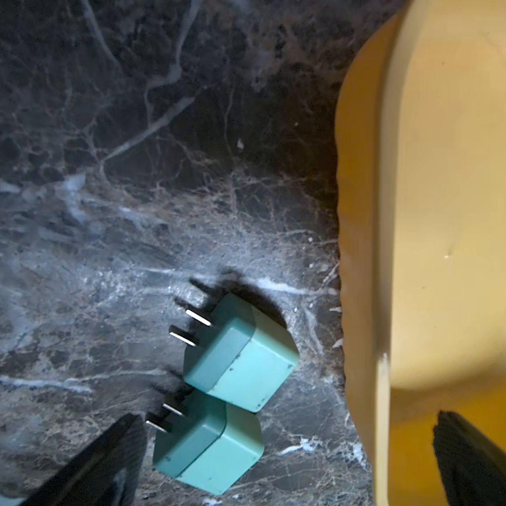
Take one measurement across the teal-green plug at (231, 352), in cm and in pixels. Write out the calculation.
True span ~ 4.9 cm
Opposite edges: (198, 329), (279, 386)
Span in pixels = sqrt((279 - 198)**2 + (386 - 329)**2) = 99 px
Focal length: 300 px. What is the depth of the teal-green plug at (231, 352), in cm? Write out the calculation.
Depth = focal length * true span / span in pixels = 300 * 4.9 / 99 = 14.8 cm
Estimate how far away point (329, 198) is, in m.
0.153
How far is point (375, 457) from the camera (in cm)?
12.6
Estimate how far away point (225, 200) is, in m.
0.142
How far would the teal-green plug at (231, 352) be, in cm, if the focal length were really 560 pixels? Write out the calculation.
Depth = focal length * true span / span in pixels = 560 * 4.9 / 99 = 27.7 cm
